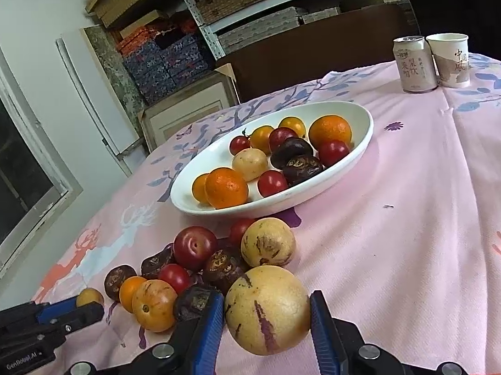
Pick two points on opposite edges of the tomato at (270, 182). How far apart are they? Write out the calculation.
Actual size ≈ 2.7 cm
Endpoints: (257, 187), (284, 177)
Size in the image = √((284 - 257)² + (187 - 177)²) = 29 px
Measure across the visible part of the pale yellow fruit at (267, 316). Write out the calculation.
Actual size ≈ 3.8 cm
Endpoints: (261, 266), (273, 353)
Size in the image = √((273 - 261)² + (353 - 266)²) = 88 px
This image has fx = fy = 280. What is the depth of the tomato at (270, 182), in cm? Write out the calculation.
Distance from the camera = focal length · actual size / size in the image = 280 · 2.7 / 29 = 26.1 cm
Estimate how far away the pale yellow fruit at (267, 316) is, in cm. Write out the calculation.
Distance from the camera = focal length · actual size / size in the image = 280 · 3.8 / 88 = 12.1 cm
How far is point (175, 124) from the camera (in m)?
1.396
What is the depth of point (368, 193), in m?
0.240
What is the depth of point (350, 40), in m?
0.947
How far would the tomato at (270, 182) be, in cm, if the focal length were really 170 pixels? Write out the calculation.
Distance from the camera = focal length · actual size / size in the image = 170 · 2.7 / 29 = 15.8 cm
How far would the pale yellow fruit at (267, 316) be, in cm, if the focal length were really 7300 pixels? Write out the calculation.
Distance from the camera = focal length · actual size / size in the image = 7300 · 3.8 / 88 = 315.2 cm
